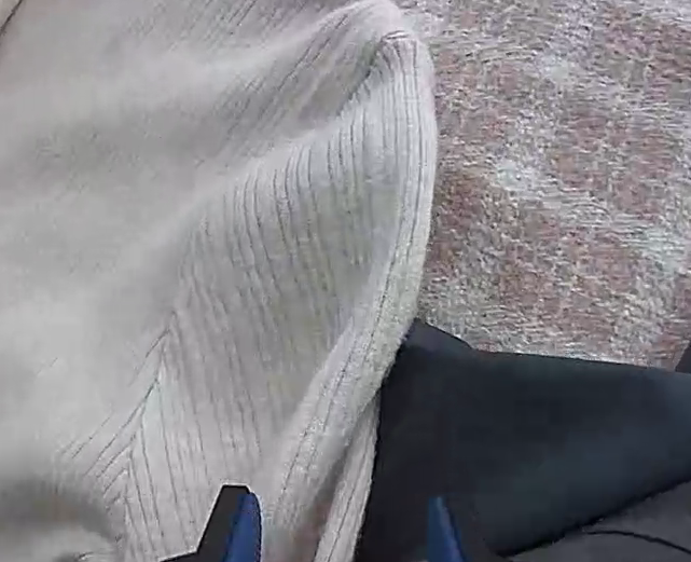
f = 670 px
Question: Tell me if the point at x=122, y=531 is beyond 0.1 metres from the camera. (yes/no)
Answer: yes

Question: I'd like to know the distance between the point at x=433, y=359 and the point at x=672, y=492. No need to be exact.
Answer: approximately 0.06 metres

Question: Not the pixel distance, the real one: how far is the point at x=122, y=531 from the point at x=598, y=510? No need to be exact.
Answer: approximately 0.12 metres

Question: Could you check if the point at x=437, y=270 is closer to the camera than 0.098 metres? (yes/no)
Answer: no

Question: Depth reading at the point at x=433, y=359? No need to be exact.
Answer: approximately 0.15 metres

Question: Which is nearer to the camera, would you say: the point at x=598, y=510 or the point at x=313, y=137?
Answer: the point at x=598, y=510

